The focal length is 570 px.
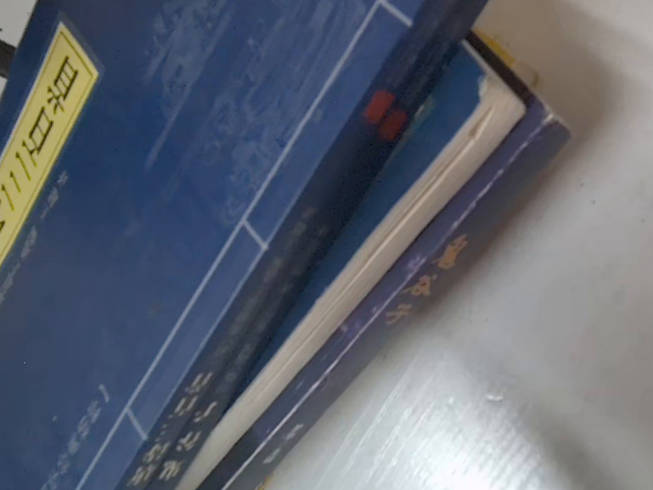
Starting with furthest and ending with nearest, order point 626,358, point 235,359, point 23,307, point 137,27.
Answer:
point 23,307 > point 137,27 > point 235,359 > point 626,358

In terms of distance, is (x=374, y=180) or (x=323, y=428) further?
(x=323, y=428)

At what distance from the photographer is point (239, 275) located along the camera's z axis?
5.25 inches

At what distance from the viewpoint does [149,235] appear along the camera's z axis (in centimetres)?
15.7

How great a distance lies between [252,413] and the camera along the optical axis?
0.156 metres

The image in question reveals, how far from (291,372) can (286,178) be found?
1.89 inches

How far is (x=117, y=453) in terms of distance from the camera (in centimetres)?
15.7

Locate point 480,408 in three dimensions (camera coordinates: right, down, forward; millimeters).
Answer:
(41, 40, 144)

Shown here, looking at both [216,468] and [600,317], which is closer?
[600,317]

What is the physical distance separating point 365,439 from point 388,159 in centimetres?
8.2

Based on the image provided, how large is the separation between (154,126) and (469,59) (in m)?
0.088

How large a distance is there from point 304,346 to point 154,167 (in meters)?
0.059

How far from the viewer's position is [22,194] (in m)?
0.206

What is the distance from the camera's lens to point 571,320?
0.131 metres

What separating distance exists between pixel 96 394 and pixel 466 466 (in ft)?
0.323

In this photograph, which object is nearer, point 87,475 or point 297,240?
point 297,240

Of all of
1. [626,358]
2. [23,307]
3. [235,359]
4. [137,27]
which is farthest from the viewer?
[23,307]

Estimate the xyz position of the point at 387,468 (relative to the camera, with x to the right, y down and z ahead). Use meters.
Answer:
(0.019, 0.058, 0.161)

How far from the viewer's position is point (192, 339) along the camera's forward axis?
142 mm

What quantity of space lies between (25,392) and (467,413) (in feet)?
0.426

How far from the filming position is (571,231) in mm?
133

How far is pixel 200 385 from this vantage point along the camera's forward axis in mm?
146

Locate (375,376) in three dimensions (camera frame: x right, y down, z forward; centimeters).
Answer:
(1.6, 3.6, 16.8)
